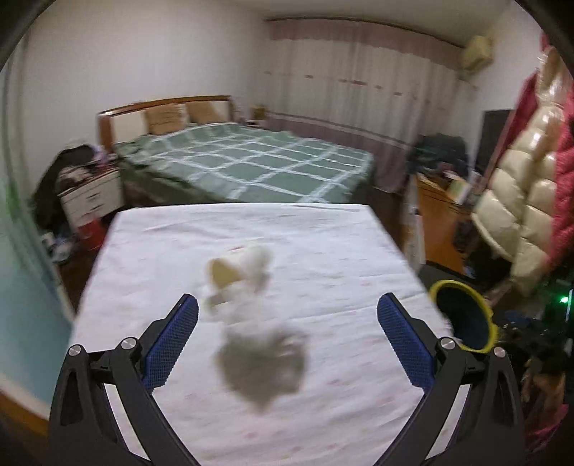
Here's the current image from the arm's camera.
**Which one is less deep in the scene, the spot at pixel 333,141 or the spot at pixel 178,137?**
The spot at pixel 178,137

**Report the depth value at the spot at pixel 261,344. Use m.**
0.26 metres

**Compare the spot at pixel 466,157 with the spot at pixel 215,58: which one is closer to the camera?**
The spot at pixel 466,157

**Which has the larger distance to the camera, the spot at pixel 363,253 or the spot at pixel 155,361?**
The spot at pixel 363,253

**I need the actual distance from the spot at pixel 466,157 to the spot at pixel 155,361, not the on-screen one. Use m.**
2.71 metres

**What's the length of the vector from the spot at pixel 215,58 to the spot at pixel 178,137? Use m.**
1.49 metres

